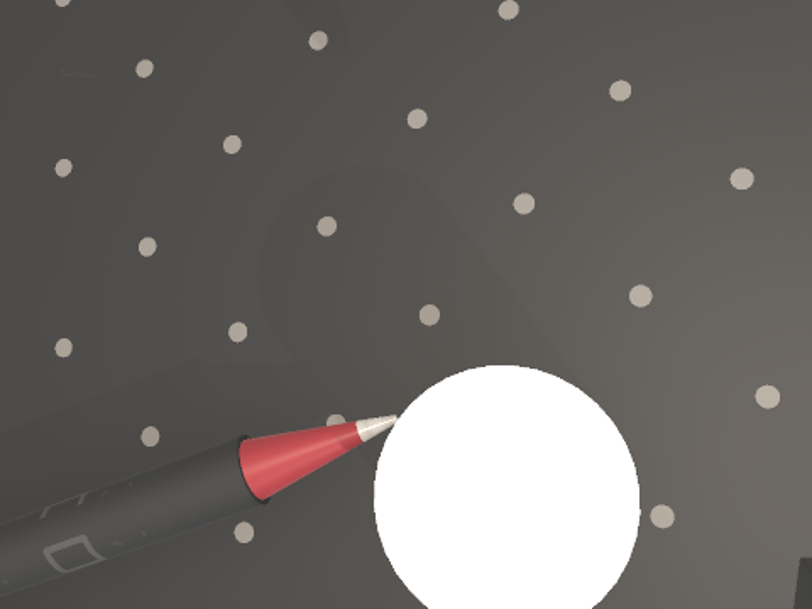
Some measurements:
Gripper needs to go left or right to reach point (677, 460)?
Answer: Right
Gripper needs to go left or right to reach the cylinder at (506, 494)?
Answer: Right
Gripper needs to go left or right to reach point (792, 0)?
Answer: Right
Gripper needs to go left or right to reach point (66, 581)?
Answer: Left
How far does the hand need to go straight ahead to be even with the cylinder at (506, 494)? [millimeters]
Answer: 45 mm
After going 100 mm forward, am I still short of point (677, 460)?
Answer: No
